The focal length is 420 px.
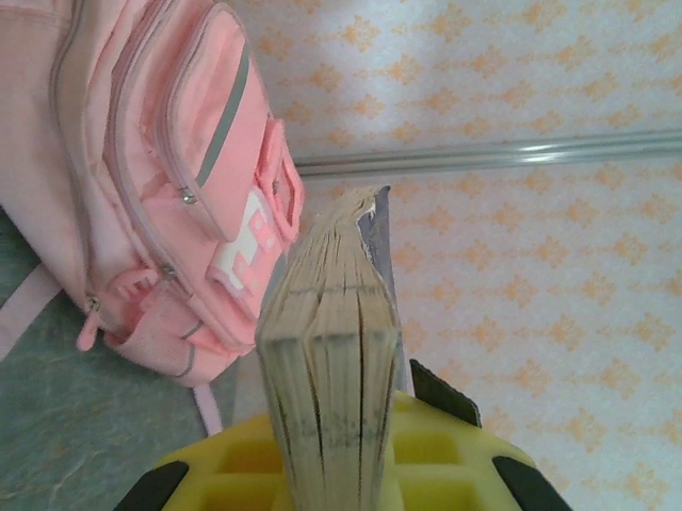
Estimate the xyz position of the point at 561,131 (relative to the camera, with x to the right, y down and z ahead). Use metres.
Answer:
(0.404, -0.224, 0.746)

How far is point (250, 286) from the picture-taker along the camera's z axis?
0.468 m

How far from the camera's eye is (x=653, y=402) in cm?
60.2

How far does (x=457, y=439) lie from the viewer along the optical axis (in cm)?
6.8

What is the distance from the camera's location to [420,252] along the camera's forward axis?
0.755 metres

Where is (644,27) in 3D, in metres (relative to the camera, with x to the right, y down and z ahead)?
(0.416, -0.310, 0.561)

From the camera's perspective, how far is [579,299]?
0.677 meters

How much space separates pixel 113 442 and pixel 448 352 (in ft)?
1.595

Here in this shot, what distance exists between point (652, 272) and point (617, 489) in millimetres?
338

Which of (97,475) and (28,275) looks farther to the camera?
(97,475)

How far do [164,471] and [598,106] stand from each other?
0.829 metres

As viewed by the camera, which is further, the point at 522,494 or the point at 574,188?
the point at 574,188

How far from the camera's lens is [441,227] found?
0.768 metres

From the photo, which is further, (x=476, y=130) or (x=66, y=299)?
(x=476, y=130)

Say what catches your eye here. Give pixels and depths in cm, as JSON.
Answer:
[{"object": "navy book", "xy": [329, 362], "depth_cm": 5.3}]

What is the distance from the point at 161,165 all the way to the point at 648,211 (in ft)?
2.555

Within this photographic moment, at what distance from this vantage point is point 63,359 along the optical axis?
1.091ft

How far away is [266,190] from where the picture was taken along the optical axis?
0.488m
